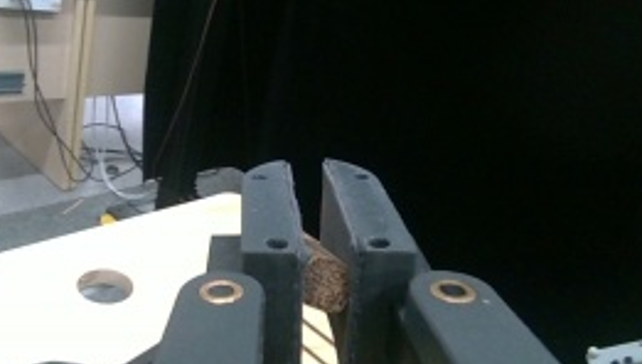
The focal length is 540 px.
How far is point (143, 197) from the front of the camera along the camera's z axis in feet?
5.782

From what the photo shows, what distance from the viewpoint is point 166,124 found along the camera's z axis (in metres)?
1.552

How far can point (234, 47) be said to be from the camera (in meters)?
1.539

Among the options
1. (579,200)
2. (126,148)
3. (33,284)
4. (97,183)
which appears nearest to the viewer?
(33,284)

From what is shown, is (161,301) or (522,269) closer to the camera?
(161,301)

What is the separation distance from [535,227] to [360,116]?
50.1 cm

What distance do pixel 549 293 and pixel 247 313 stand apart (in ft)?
4.080

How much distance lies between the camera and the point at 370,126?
1417 millimetres

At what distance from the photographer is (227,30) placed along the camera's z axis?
1.496 m

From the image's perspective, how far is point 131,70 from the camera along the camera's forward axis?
5.514 feet

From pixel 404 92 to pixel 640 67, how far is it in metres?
0.480

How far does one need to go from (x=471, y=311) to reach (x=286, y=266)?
0.026 meters

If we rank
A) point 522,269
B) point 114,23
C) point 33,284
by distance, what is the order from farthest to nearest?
point 114,23
point 522,269
point 33,284

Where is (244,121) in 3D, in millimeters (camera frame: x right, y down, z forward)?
(-244, -190, 1669)

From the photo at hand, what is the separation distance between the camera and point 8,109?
1814 mm

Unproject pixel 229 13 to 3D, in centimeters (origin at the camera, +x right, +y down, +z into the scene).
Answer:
(-25.8, -47.4, 147.5)

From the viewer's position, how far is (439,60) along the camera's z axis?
1.272 m

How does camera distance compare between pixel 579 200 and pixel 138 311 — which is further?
pixel 579 200

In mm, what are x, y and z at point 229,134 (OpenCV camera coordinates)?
(-293, -153, 1676)

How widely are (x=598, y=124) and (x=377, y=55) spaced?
522mm

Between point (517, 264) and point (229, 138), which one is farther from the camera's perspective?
point (229, 138)

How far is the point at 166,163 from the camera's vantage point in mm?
1588

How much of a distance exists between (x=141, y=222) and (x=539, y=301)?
0.949m
